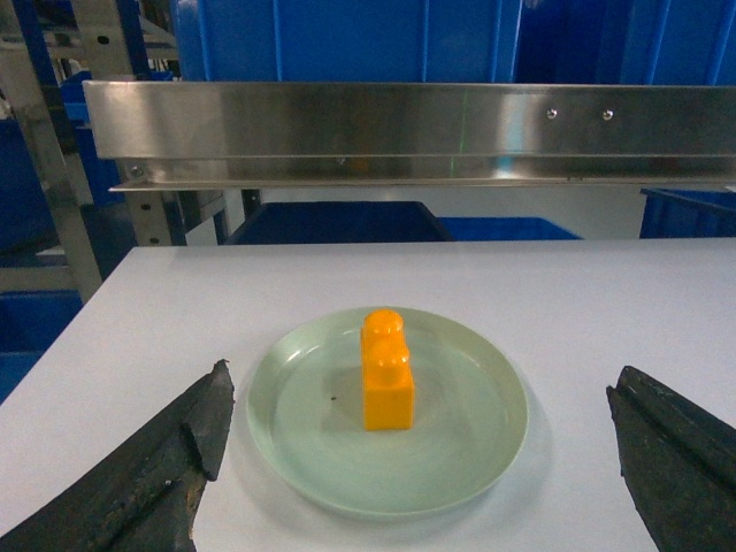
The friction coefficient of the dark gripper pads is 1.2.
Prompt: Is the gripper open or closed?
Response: open

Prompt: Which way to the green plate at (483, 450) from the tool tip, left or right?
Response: right

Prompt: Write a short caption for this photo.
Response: A toy brick rests on a pale round plate on a white table, in front of a metal frame and blue bins.

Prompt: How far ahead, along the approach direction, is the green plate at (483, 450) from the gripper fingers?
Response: approximately 115 mm

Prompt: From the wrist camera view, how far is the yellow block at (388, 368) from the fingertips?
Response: approximately 174 mm

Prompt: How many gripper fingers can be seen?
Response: two

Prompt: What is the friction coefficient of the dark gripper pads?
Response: 1.2

